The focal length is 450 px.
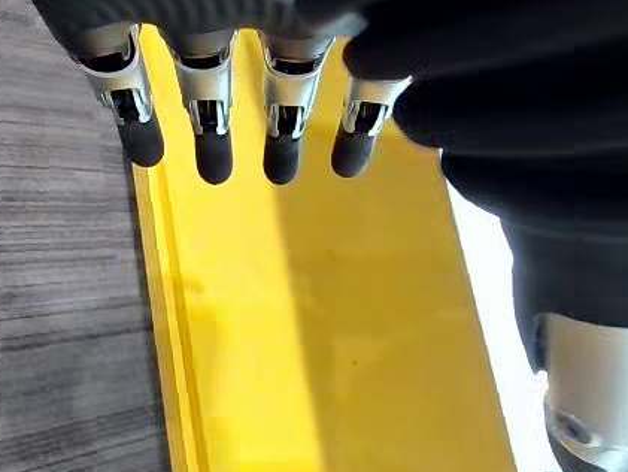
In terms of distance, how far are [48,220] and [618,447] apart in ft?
1.973

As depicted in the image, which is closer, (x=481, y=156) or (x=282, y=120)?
(x=481, y=156)

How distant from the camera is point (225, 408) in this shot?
405 millimetres

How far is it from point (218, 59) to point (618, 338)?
11.2 cm

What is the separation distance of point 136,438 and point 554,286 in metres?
0.597

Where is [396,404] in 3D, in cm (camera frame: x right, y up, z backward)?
(9.1, -18.8, -50.9)

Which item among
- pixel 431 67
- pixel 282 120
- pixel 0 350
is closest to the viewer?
pixel 431 67

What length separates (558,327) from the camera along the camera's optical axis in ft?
0.312

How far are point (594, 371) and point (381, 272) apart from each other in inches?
17.47

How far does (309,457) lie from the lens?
435mm

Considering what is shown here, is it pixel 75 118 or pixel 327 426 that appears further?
pixel 75 118

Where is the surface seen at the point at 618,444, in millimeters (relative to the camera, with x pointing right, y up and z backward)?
(82, -56, -125)

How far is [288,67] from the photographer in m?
0.122

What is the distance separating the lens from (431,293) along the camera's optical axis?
1.909ft

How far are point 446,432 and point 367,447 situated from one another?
0.405ft

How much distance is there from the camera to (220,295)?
42.7 cm

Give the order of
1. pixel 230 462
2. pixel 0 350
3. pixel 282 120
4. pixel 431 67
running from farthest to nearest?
pixel 0 350
pixel 230 462
pixel 282 120
pixel 431 67

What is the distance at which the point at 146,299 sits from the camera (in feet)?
1.970

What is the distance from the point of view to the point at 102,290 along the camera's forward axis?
22.52 inches

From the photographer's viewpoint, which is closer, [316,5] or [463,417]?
[316,5]

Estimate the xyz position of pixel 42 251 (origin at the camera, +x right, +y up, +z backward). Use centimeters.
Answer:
(-33.3, -1.9, -54.4)

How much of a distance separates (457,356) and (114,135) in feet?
1.804

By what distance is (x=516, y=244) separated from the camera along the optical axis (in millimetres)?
79
